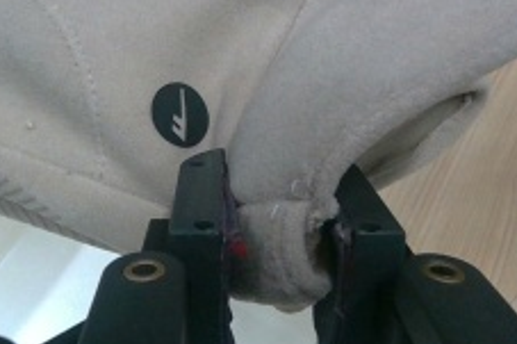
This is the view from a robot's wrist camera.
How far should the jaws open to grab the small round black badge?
1.2 centimeters
